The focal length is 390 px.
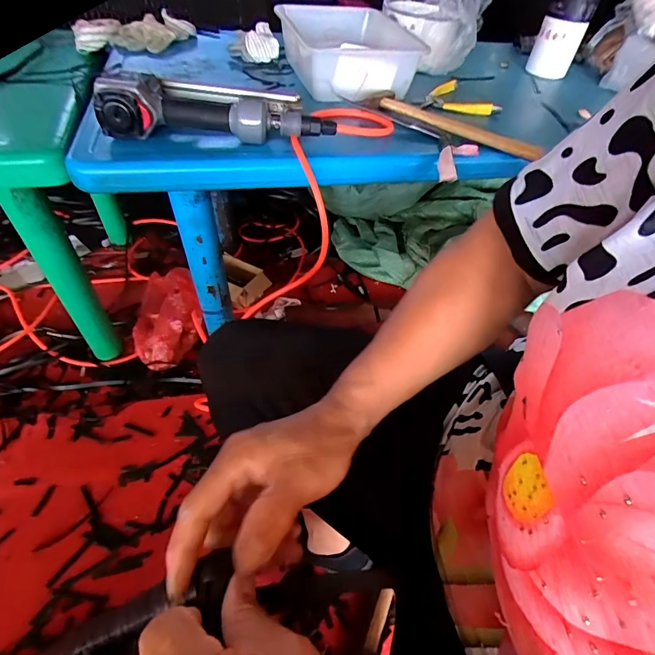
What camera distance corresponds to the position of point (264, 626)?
6.59 inches

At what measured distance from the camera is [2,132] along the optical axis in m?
0.555

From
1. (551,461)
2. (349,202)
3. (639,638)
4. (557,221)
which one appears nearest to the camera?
(639,638)

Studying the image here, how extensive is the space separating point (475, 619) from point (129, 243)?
122.8 centimetres

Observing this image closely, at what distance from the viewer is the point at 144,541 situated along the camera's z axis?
0.639 m

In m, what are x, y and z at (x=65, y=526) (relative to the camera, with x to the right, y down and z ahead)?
(-0.437, 0.332, 0.651)

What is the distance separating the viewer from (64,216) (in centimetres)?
118.4

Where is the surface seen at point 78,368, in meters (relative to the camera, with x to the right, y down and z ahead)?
(-0.543, 0.089, 0.851)

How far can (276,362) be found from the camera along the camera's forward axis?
39.0 centimetres

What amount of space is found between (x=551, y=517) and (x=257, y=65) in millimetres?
846

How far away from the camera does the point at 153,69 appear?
0.709 meters

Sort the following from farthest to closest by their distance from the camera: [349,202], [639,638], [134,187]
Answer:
[349,202], [134,187], [639,638]

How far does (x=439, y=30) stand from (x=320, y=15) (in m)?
0.257

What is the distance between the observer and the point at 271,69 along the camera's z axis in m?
0.741

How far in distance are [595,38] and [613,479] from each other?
3.832 feet

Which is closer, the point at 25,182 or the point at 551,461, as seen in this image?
the point at 551,461

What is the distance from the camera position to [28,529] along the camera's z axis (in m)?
0.647

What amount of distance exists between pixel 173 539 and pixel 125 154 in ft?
1.491

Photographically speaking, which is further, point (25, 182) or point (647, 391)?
point (25, 182)

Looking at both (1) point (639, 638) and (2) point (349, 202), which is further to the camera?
(2) point (349, 202)

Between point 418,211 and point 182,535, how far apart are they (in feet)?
3.511

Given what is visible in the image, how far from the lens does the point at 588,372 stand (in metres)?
0.161

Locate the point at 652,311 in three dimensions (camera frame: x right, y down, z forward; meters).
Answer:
(0.124, -0.006, 0.149)
